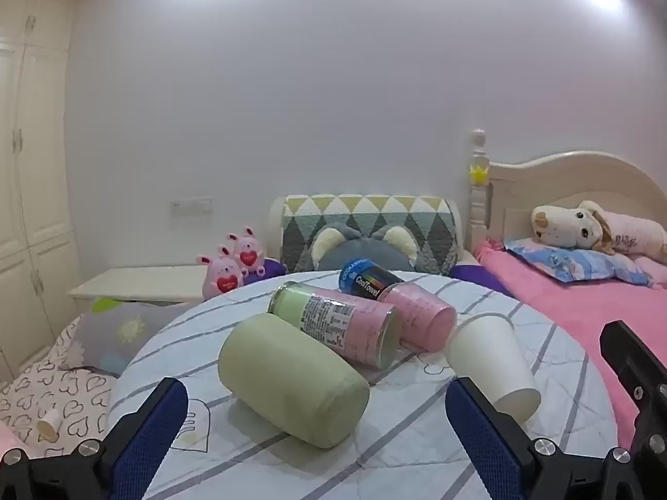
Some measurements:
Checking: how far is the white paper cup @ (482, 351) from my camera right now?
(A) 22 centimetres
(B) 14 centimetres
(C) 35 centimetres
Answer: (A)
Compute the real length of the green towel roll @ (294, 381).
(A) 5 centimetres
(B) 12 centimetres
Answer: (B)
please estimate depth for the green towel roll @ (294, 381)
(A) 37 centimetres
(B) 21 centimetres
Answer: (B)
What is the true 3D distance from the white paper cup @ (482, 351) to the green towel roll @ (294, 381)?
(A) 7 centimetres
(B) 15 centimetres
Answer: (B)
